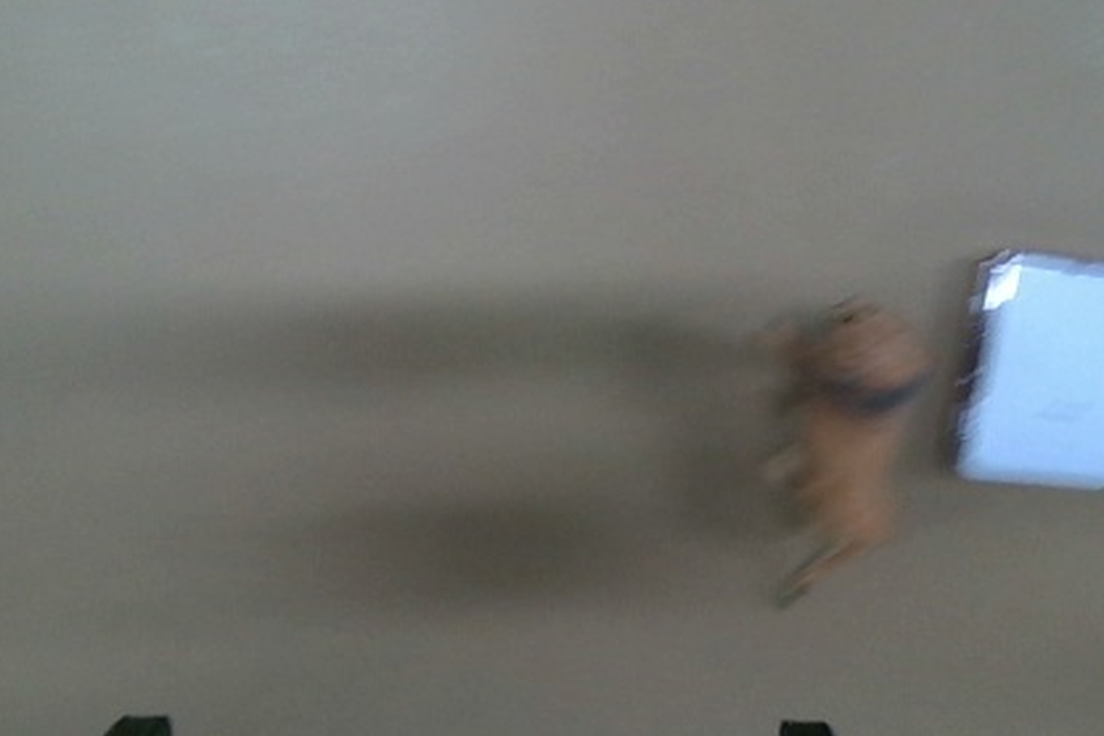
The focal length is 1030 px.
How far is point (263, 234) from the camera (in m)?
0.35
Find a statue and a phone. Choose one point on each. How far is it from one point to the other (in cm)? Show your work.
Statue: at (845, 446), depth ≈ 35.9 cm
Phone: at (1062, 371), depth ≈ 40.5 cm
Gap across the image ≈ 10.3 cm
Depth gap = 40.5 − 35.9 = 4.6 cm
Total distance = √(gap across the image² + depth gap²) = √(10.3² + 4.6²) = 11.3 cm
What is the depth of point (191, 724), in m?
0.38
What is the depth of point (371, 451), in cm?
37.3
